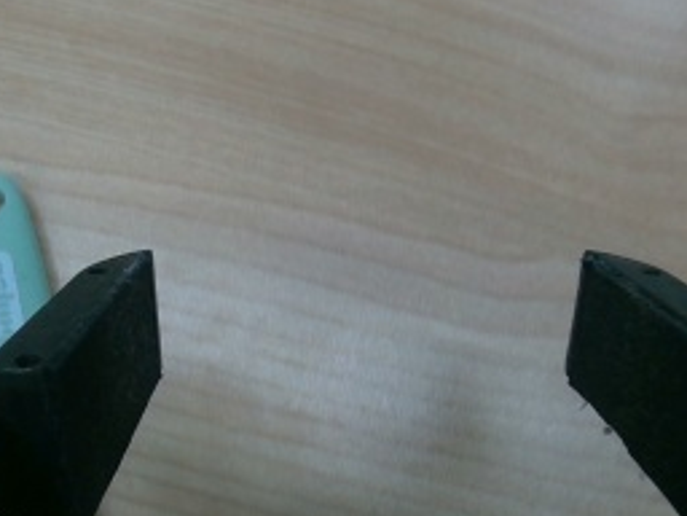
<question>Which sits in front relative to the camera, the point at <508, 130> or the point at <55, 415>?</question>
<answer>Closer: the point at <55, 415></answer>
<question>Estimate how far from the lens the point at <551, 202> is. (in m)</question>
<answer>Depth: 0.157 metres.</answer>
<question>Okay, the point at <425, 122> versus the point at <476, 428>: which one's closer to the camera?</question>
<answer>The point at <476, 428> is nearer.</answer>
